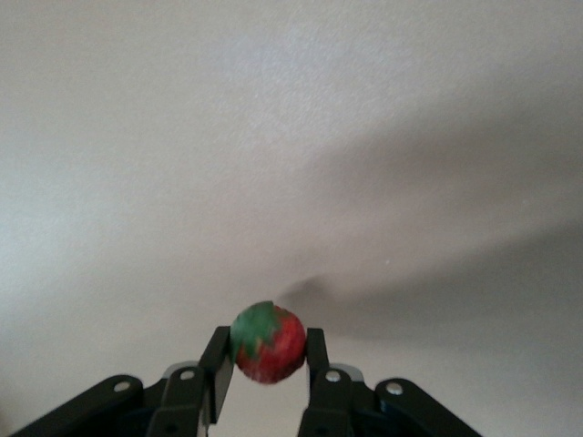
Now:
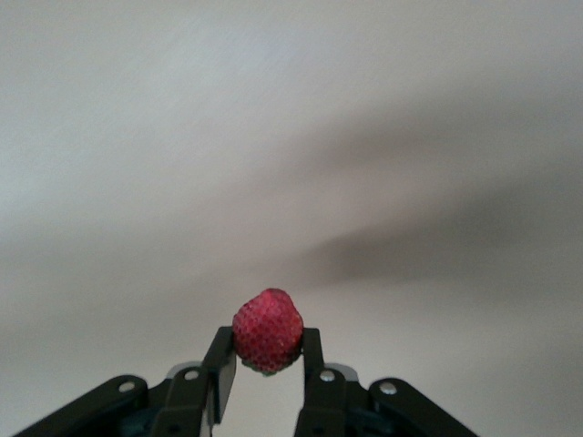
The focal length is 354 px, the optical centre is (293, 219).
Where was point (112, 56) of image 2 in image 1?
out of view
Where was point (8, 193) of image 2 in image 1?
[91, 69]
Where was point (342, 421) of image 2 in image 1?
on the gripper
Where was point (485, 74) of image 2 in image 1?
out of view
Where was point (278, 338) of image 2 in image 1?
moved
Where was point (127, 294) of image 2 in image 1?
[249, 207]
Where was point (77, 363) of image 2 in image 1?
[182, 323]
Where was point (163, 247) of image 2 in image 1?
[307, 114]
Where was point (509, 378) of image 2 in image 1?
out of view
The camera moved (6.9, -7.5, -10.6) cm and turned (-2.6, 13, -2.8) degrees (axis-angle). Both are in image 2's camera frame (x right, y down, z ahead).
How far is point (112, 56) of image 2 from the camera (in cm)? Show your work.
Match in image 1: out of view, so can't triangulate
Depth ≈ 22.1 cm
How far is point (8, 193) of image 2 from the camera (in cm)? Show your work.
Match in image 1: (91, 69)
Lens distortion: small
Corrected for the turn = (91, 69) rotated by (2.6, -13, 2.8) degrees = (-30, 6)
Parallax in y = 6 - 193 = -187 px
Pixels from centre = 6 - 219 = -213 px
Depth = (focal length · move down - pixels from centre · move ahead) / parallax = (354 · (-7.5) - (-213) · (-10.6)) / (-187) = (-2655 - 2257.8) / (-187) = -4912.8 / (-187) = 26.3 cm
